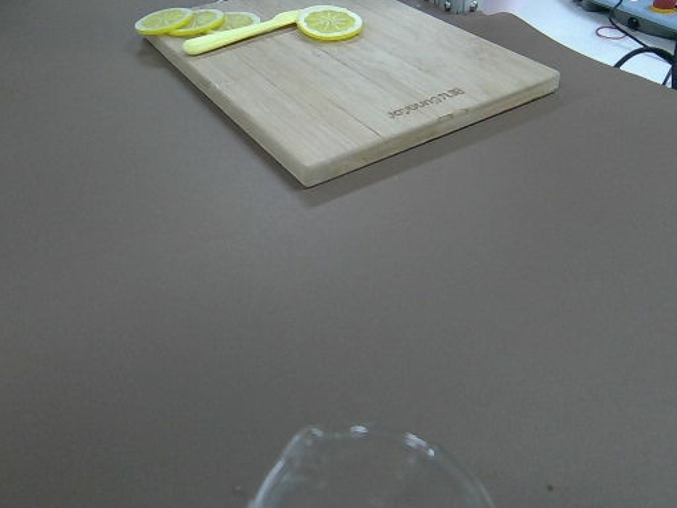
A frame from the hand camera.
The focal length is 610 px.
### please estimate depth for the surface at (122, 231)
Around 38cm.

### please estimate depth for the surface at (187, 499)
Around 25cm.

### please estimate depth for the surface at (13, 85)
Around 54cm.

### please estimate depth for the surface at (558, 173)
Around 42cm.

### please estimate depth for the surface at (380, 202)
Around 40cm.

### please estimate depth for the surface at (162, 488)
Around 25cm.

